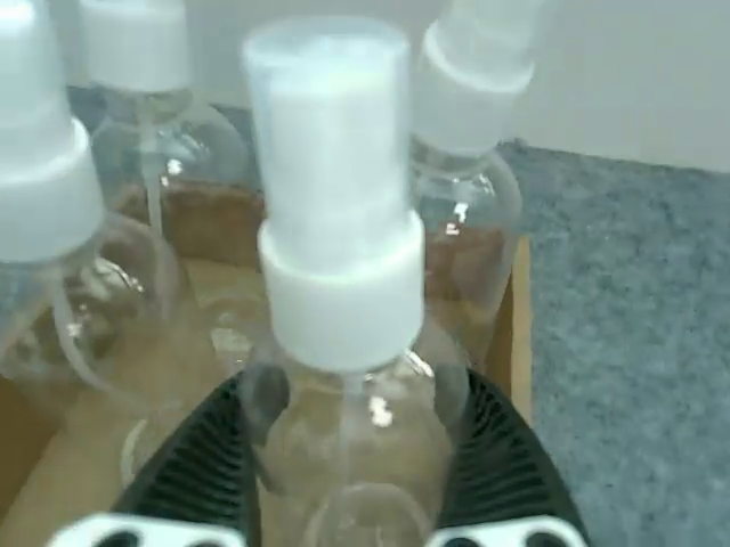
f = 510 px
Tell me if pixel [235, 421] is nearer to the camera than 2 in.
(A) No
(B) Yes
A

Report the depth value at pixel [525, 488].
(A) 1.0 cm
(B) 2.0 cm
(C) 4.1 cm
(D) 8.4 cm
D

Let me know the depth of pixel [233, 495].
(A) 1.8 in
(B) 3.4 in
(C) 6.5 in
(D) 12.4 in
B

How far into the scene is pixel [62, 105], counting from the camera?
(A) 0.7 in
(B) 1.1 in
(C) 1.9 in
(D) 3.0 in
D

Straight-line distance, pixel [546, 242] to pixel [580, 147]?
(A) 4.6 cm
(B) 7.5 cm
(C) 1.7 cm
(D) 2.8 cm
B

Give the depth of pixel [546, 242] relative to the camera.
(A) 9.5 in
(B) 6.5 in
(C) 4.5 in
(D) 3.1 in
A

